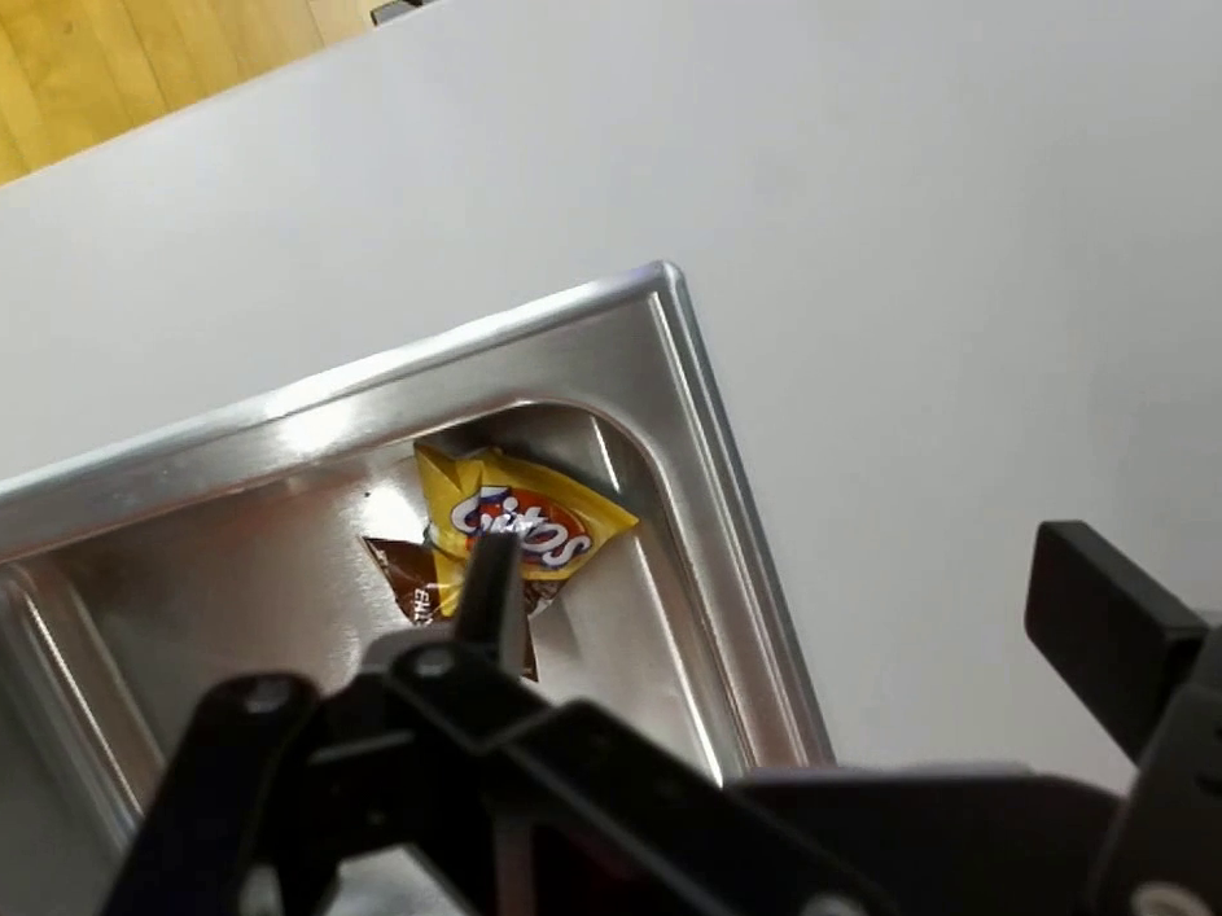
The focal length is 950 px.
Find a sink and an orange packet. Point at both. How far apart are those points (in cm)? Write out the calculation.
Sink: pixel (364, 376), depth ≈ 38.0 cm
Orange packet: pixel (557, 498), depth ≈ 43.4 cm
Offset across the image ≈ 9.0 cm
Depth offset = 43.4 − 38.0 = 5.4 cm
Total distance = √(offset across the image² + depth offset²) = √(9.0² + 5.4²) = 10.5 cm
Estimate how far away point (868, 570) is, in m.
0.375
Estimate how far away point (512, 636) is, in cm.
13.4
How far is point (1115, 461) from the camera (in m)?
0.347
